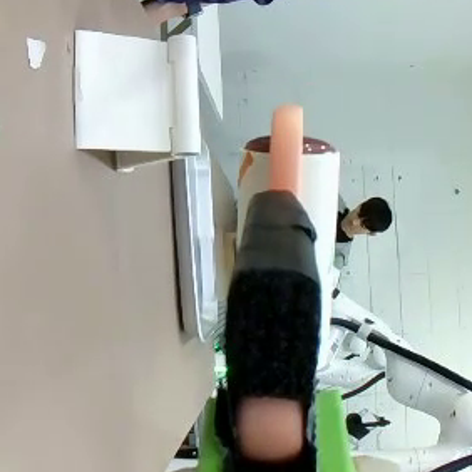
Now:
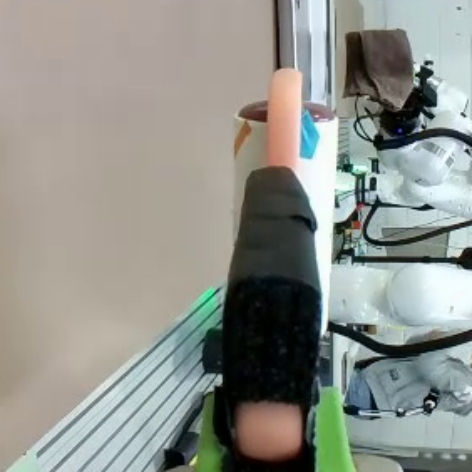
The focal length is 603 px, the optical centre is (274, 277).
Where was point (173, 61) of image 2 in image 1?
[104, 311]
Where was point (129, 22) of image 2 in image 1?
[72, 287]
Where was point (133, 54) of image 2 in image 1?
[75, 316]
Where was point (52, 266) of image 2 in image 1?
out of view
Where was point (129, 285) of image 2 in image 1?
out of view
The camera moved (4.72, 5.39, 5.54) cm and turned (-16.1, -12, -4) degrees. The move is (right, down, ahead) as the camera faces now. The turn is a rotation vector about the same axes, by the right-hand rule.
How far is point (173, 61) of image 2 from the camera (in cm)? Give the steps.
Match in image 1: (104, 311)
Lens distortion: too large to triangulate
Depth ≈ 47.5 cm
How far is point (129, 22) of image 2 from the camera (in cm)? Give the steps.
Match in image 1: (72, 287)
Lens distortion: too large to triangulate
Depth ≈ 39.3 cm
